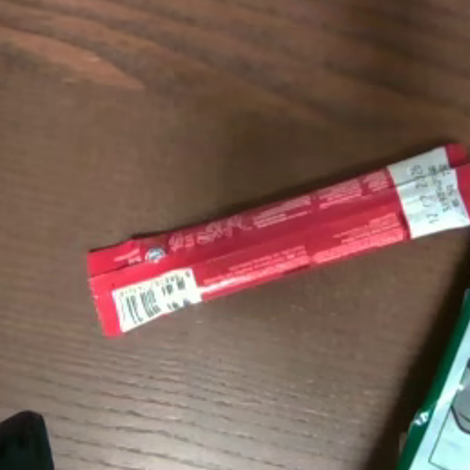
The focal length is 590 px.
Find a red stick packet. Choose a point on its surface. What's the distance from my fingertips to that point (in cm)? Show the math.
Where the fingertips would meet: at (288, 446), depth ~ 9.5 cm
Red stick packet: at (158, 273), depth ~ 22.5 cm
Forward = object depth - fingertip depth = 22.5 - 9.5 = 13.0 cm
Right of the fingertips ~ -5.1 cm
Down from the fingertips ~ -2.0 cm
Straight-line distance = sqrt(forward**2 + right**2 + down**2) = sqrt(13.0**2 + (-5.1)**2 + (-2.0)**2) = 14.1 cm
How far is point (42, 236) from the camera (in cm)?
23.4
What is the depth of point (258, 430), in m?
0.229
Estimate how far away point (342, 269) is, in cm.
23.6
